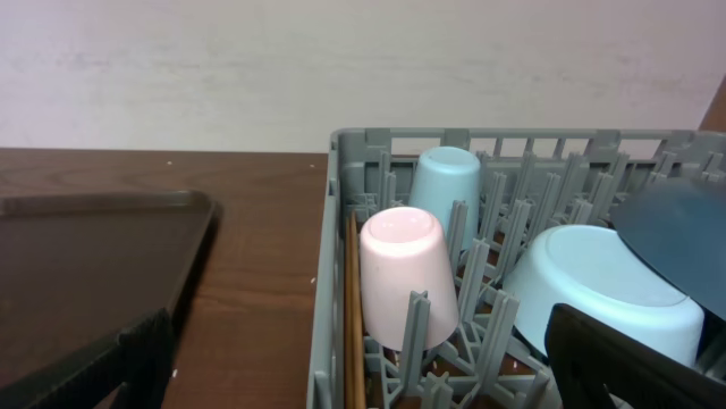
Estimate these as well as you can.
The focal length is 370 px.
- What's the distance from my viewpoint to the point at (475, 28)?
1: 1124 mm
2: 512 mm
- 2
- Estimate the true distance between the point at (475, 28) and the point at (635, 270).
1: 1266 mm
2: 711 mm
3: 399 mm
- 3
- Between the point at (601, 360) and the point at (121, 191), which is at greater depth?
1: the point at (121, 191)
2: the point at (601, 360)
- 1
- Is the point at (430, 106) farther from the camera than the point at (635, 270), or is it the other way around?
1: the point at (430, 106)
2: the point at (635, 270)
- 1
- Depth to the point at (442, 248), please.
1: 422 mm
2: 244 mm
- 2
